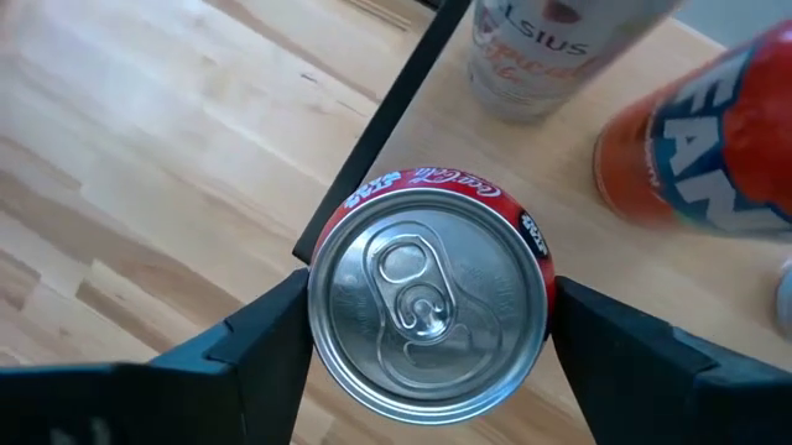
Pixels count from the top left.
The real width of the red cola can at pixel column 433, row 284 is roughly 5.5 cm.
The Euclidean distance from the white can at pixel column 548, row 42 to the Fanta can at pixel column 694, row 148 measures 5.6 cm.
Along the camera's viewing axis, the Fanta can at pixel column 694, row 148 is 12.1 cm out.
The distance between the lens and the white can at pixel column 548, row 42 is 11.3 cm.
